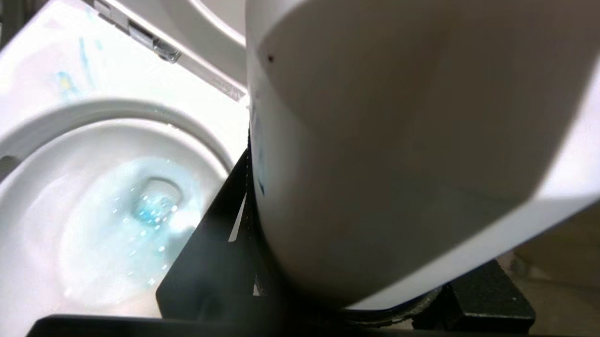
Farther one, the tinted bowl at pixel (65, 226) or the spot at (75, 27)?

tinted bowl at pixel (65, 226)

